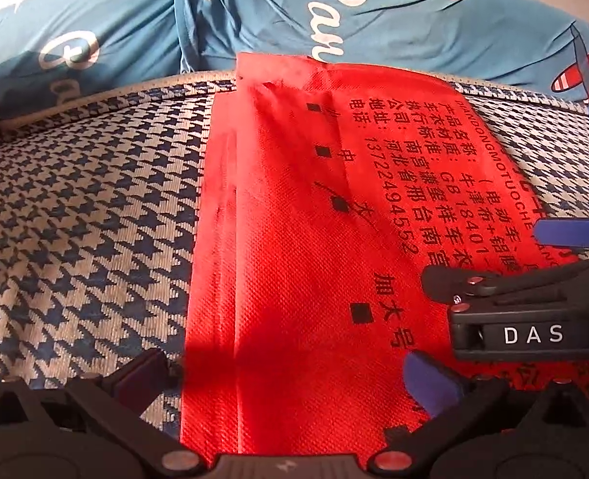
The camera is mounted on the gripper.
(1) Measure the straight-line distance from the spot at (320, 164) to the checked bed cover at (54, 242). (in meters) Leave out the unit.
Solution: 0.181
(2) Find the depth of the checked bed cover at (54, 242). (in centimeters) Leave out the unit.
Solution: 20.1
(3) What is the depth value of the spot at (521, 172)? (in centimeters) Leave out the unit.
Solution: 27.4
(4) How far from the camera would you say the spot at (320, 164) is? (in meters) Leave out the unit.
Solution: 0.223
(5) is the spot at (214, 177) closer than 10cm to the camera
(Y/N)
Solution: N
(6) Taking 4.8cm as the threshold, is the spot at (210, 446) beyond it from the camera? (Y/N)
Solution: Y
